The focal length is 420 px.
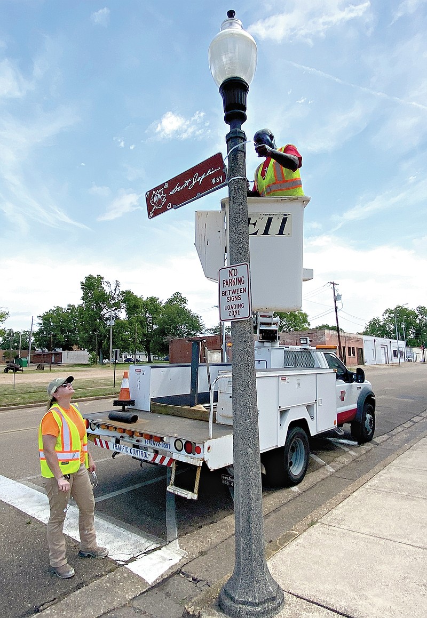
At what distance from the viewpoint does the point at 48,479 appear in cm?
353

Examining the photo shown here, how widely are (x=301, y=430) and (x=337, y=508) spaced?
1.05 metres

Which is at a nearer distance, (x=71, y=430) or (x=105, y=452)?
(x=71, y=430)

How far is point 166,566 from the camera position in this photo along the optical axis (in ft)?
11.7

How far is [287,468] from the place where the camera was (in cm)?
532

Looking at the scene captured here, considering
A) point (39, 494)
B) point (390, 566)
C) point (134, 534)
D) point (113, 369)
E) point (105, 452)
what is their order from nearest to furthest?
point (390, 566) → point (134, 534) → point (39, 494) → point (105, 452) → point (113, 369)

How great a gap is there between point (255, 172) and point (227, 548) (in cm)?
493

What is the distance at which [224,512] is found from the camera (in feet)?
16.0

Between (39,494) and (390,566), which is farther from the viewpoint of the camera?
(39,494)

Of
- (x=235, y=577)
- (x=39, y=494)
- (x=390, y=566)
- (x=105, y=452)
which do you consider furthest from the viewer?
(x=105, y=452)

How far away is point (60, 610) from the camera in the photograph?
2.99m

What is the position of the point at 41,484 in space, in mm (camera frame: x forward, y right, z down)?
(5637, -2318, 2379)

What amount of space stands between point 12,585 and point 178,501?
2237mm

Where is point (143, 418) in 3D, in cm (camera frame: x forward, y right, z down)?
(530, -89, 140)

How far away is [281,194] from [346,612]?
15.4 ft

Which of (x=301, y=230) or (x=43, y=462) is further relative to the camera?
(x=301, y=230)

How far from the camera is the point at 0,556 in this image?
3.76 m

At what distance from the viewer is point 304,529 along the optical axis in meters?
4.20

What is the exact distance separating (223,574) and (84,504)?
1.33m

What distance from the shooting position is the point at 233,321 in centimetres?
301

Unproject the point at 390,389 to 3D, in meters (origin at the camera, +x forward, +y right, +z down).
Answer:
(20.61, 8.74, 3.98)

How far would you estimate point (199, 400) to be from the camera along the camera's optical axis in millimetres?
6508

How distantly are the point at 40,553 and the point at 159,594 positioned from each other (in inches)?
53.7
